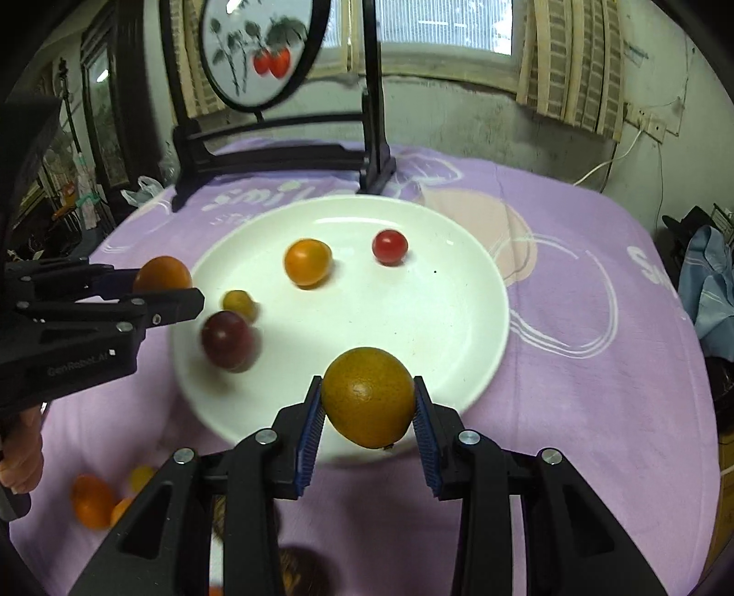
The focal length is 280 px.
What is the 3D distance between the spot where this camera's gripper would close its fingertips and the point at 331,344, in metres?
0.075

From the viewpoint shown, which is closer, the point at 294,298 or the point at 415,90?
the point at 294,298

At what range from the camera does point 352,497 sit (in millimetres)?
135

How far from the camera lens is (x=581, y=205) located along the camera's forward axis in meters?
0.304

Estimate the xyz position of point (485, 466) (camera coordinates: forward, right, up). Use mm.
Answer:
(61, 30, -40)

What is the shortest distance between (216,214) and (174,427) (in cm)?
28.7

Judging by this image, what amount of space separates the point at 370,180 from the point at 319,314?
0.190 m

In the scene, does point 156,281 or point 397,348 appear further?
point 397,348

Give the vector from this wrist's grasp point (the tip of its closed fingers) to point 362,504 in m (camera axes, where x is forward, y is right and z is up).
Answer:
(0.002, -0.005, -0.071)

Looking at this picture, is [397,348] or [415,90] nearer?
[397,348]

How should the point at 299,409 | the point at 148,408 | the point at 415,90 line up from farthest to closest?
the point at 415,90 → the point at 148,408 → the point at 299,409

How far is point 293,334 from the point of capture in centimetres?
20.4

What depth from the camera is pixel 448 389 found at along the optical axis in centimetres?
15.7

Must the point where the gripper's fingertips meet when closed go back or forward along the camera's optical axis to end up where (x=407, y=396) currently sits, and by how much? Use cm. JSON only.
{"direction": "back", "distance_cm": 2.7}

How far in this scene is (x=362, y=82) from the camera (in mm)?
705

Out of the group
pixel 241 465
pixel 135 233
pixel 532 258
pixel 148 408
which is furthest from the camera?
pixel 135 233

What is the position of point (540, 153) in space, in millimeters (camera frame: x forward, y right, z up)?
(702, 571, 532)

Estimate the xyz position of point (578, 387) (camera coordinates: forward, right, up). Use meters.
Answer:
(0.159, 0.153, -0.055)

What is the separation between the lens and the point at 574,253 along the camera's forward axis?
0.241 m

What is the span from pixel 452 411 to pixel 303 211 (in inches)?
9.93

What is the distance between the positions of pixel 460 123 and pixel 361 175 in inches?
27.74

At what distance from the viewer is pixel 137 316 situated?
0.089 m

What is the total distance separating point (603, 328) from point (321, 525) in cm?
26.3

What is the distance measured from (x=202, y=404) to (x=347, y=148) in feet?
1.109

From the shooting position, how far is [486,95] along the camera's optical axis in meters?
0.627

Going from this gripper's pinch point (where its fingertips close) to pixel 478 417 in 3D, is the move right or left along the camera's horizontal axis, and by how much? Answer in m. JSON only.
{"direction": "right", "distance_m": 0.069}

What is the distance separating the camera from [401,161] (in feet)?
1.303
